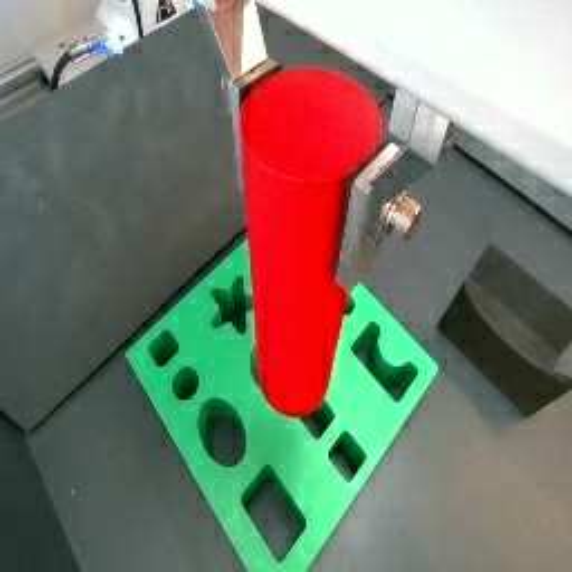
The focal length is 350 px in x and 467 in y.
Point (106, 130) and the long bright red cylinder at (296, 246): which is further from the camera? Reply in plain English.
Of point (106, 130) and the long bright red cylinder at (296, 246), the one farther from the camera is point (106, 130).
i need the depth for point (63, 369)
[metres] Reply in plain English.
Point (63, 369) appears at a camera distance of 0.379 m.
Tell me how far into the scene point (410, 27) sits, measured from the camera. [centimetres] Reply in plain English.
The distance between the lens and point (410, 27) is 7.0 cm.
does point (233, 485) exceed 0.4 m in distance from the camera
no
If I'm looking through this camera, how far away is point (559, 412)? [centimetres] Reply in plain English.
Point (559, 412) is at a depth of 38.6 cm.
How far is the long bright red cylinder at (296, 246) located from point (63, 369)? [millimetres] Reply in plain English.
distance from the long bright red cylinder at (296, 246) to point (63, 369) is roughly 354 mm
